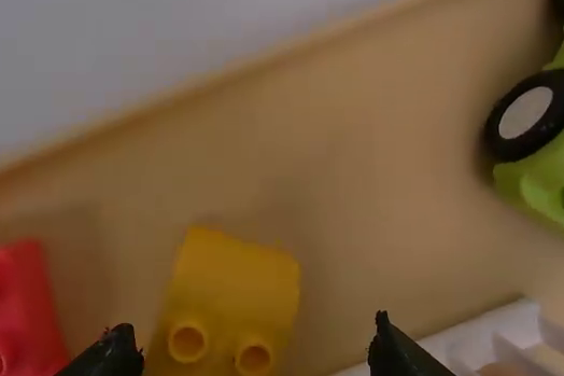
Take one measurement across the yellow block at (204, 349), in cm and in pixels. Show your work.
True size ≈ 3.0 cm
Edges: (154, 333), (276, 372)
Apparent size = √((276 - 154)² + (372 - 333)²) = 128 px
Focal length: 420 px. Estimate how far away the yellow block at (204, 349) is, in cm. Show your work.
Distance = focal length × true size / apparent size = 420 × 3.0 / 128 = 9.8 cm
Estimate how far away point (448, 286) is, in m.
0.133
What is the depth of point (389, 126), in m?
0.128
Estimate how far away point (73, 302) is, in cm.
11.7
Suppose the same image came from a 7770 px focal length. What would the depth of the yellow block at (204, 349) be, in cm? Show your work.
Distance = focal length × true size / apparent size = 7770 × 3.0 / 128 = 182.1 cm
